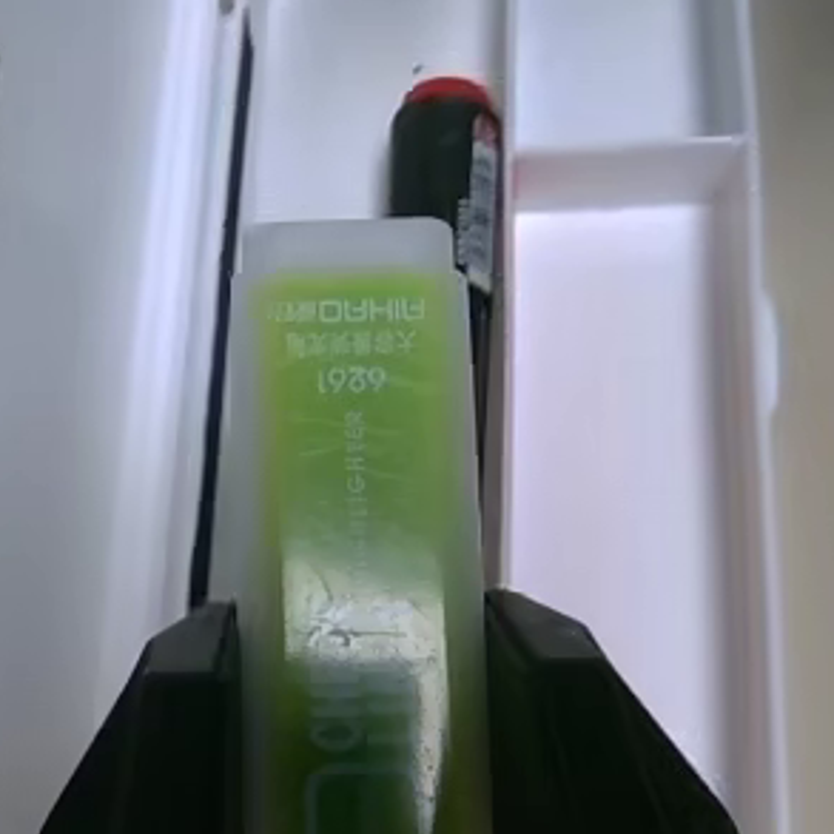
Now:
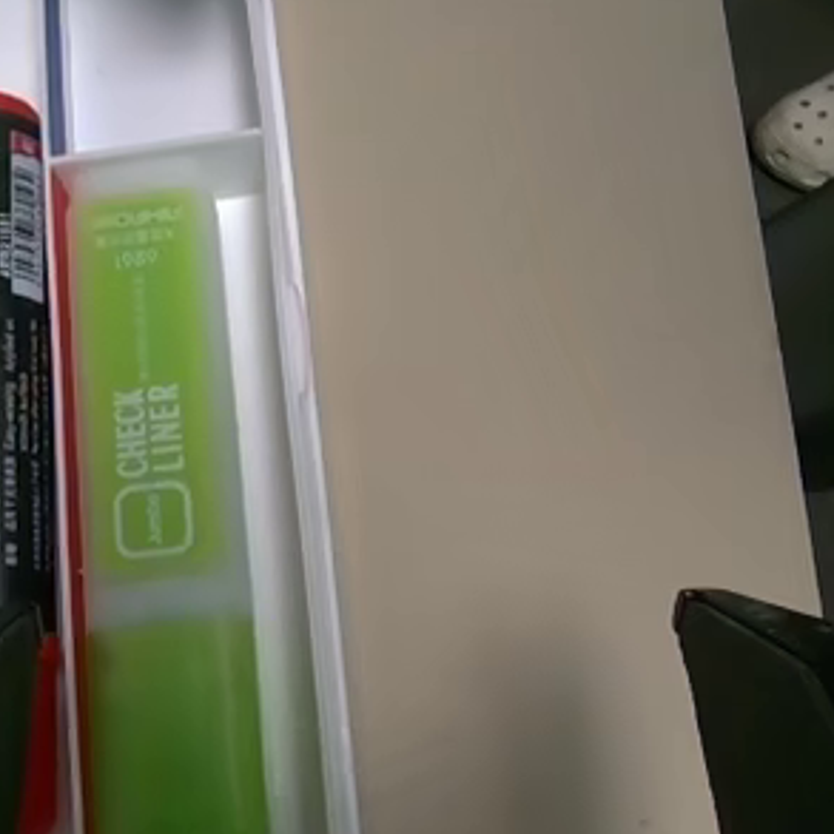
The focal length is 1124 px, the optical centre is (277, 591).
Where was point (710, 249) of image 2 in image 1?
out of view
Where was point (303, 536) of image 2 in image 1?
[737, 561]
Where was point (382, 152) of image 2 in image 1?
out of view
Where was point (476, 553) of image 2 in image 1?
out of view
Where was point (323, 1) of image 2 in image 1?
[794, 2]
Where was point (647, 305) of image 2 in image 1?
out of view
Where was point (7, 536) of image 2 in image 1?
hidden
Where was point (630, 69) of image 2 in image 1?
out of view
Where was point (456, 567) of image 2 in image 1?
out of view
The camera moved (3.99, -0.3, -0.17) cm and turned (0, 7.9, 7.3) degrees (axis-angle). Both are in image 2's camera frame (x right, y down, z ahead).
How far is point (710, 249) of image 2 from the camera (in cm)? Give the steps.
Same point in image 1: out of view, so can't triangulate
Depth ≈ 18.5 cm
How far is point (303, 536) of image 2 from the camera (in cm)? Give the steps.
Same point in image 1: (737, 561)
Lens distortion: small
With the camera's turn undone = (737, 561) rotated by (0, -7.9, -7.3) degrees = (558, 516)
Disparity in x = 558 - 303 = 255 px
Pixels from centre = 558 - 277 = 281 px
Depth = (focal length * move right - pixels from centre * move ahead) / disparity = (1124 * 3.99 - 281 * (-0.17)) / 255 = (4484.76 - (-47.77)) / 255 = 4532.53 / 255 = 17.8 cm
